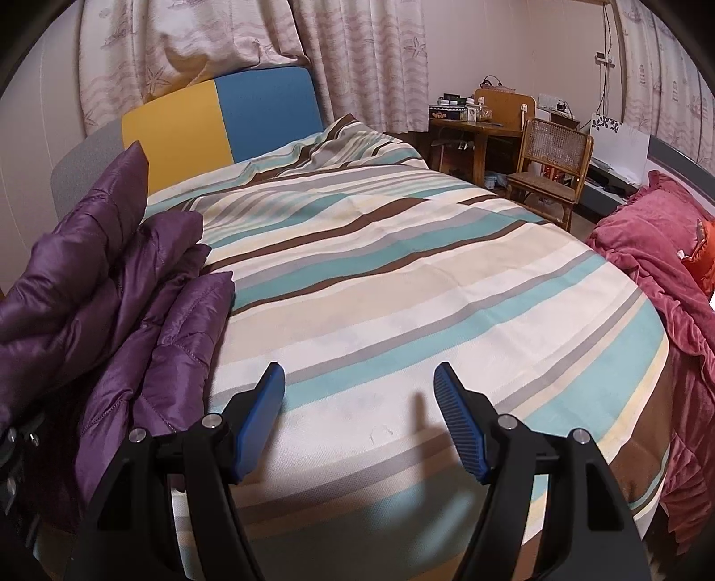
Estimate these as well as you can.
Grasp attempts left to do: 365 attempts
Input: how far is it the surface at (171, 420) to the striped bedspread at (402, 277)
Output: ~19.1 cm
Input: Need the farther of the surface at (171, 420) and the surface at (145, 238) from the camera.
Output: the surface at (145, 238)
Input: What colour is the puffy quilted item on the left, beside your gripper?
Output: Dark purple
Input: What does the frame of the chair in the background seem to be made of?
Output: Wood
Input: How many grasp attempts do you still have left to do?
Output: I have 365 grasp attempts left to do.
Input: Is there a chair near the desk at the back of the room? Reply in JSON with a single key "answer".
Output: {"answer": "yes"}
